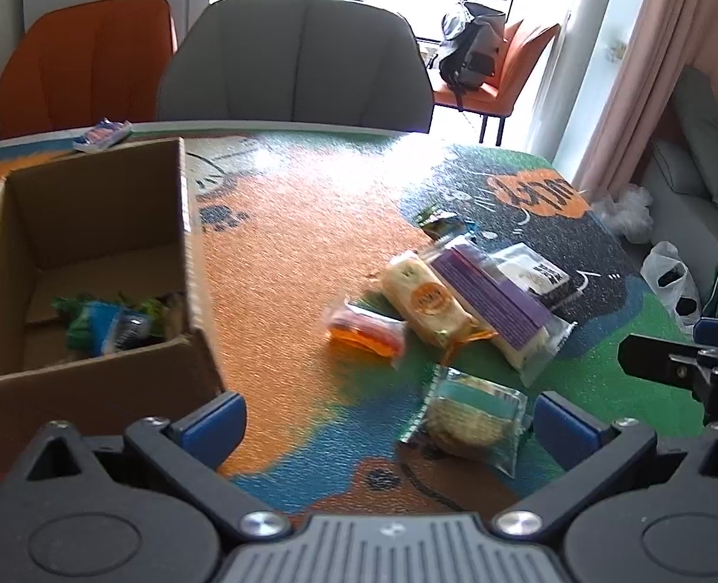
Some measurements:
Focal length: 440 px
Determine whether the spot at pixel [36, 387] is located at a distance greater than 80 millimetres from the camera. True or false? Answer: True
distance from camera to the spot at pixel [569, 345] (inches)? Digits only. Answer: 13.2
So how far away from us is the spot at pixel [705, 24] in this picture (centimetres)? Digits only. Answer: 125.6
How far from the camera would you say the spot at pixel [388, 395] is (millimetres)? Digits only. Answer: 281
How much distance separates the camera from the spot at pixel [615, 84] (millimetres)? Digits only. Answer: 1494
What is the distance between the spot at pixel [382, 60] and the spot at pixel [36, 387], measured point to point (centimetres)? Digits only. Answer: 71.1
